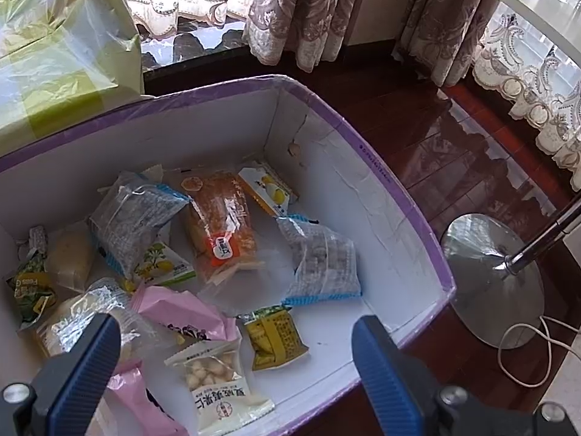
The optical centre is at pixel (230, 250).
With axes x right, y down, z forward, give the vector in millimetres that goes from the camera to the pink wrapper.

(-37, 68, 271)

